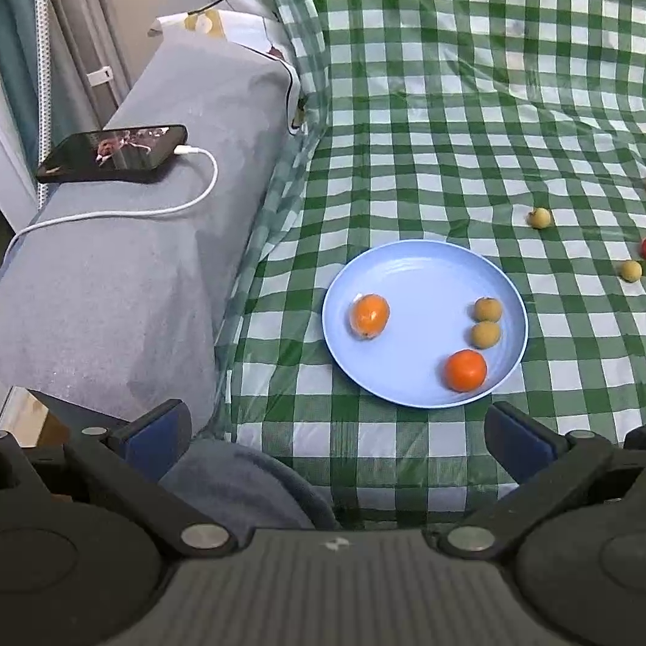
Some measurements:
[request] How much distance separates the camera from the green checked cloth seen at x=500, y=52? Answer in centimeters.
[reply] 63.4 centimeters
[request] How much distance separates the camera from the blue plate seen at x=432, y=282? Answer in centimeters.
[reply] 46.3 centimeters
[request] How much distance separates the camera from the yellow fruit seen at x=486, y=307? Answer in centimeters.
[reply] 42.2 centimeters
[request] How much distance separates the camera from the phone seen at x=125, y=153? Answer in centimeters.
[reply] 37.2 centimeters
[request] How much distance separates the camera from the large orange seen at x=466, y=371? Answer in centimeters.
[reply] 37.4 centimeters
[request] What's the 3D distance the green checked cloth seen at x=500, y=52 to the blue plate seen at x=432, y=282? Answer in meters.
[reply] 0.452 meters
